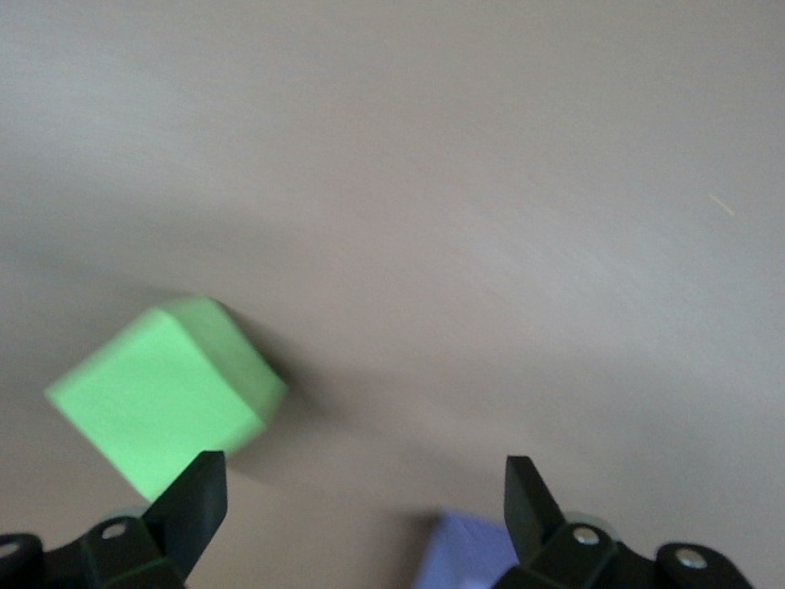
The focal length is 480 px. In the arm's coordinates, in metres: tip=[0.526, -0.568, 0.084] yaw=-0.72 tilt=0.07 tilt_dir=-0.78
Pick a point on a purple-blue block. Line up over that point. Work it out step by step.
Purple-blue block: pixel (470, 552)
Going straight down, the gripper lands at: (365, 400)
Gap right in the image ~ 0.050 m
Gap up in the image ~ -0.073 m
Image right, in the arm's axes = (cos(yaw), sin(yaw)) = (cos(-0.72), sin(-0.72)) = (0.752, -0.659)
Image up, in the arm's axes = (-sin(yaw), cos(yaw)) = (0.659, 0.752)
Move = gap right * image right + gap up * image up = 0.050 * (0.752, -0.659) + (-0.073) * (0.659, 0.752) = (-0.011, -0.088) m
New position = tip + move = (0.526, -0.568) + (-0.011, -0.088) = (0.515, -0.656) m
Length of the move = sqrt((-0.011)**2 + (-0.088)**2) = 0.089 m
Lined up to begin with (within 0.02 m)? 0.089 >= 0.02, so no
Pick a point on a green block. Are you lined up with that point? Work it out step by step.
Green block: pixel (178, 387)
Going straight down, the gripper lands at: (365, 400)
Gap right in the image ~ -0.074 m
Gap up in the image ~ 0.027 m
Image right, in the arm's axes = (cos(yaw), sin(yaw)) = (cos(-0.72), sin(-0.72)) = (0.752, -0.659)
Image up, in the arm's axes = (-sin(yaw), cos(yaw)) = (0.659, 0.752)
Move = gap right * image right + gap up * image up = -0.074 * (0.752, -0.659) + 0.027 * (0.659, 0.752) = (-0.038, 0.069) m
New position = tip + move = (0.526, -0.568) + (-0.038, 0.069) = (0.488, -0.499) m
Length of the move = sqrt((-0.038)**2 + 0.069**2) = 0.079 m
Lined up (within 0.02 m)? 0.079 >= 0.02, so no
